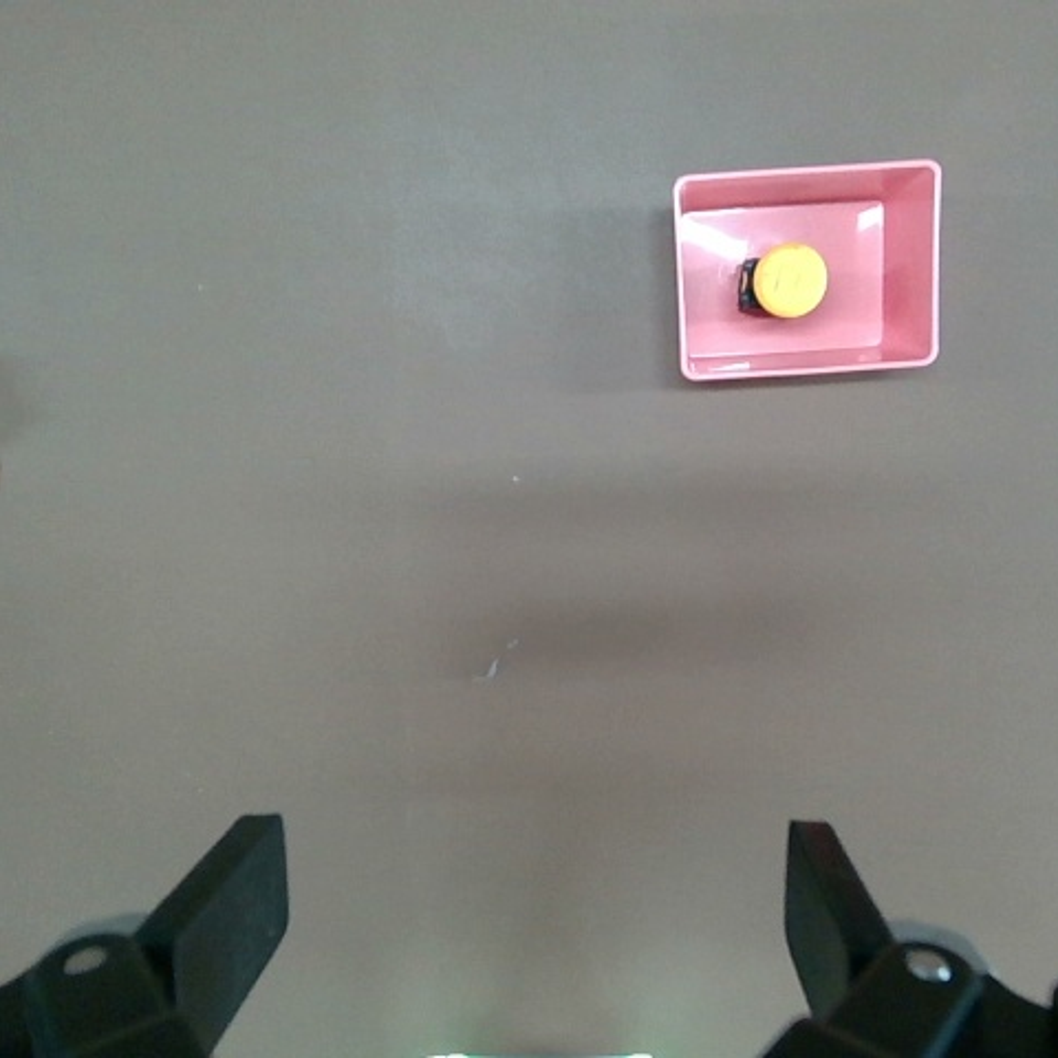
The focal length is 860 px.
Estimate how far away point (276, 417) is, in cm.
55.0
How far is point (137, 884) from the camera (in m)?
0.622
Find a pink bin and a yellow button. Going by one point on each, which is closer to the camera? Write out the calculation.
Pink bin: pixel (867, 214), depth ≈ 52.2 cm
Yellow button: pixel (787, 281), depth ≈ 45.4 cm
Compare the depths: 45.4 < 52.2
Answer: yellow button
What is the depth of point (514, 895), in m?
0.625
